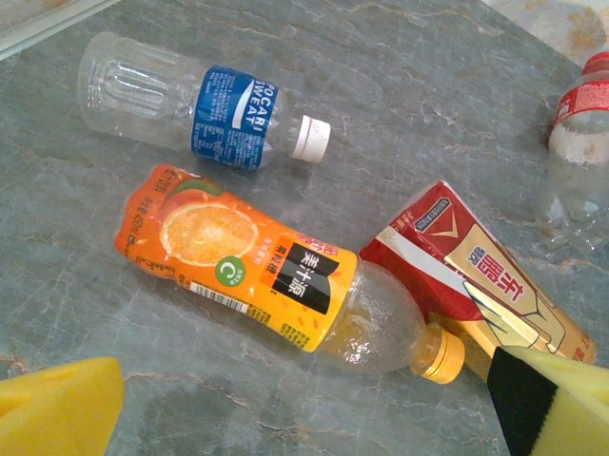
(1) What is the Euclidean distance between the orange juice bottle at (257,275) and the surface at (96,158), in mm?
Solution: 157 mm.
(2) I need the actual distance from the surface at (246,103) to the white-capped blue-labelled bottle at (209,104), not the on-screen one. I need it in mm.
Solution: 23 mm.
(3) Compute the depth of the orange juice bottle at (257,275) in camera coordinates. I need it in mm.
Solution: 194 mm.
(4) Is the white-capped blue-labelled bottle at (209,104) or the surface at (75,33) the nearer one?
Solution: The white-capped blue-labelled bottle at (209,104).
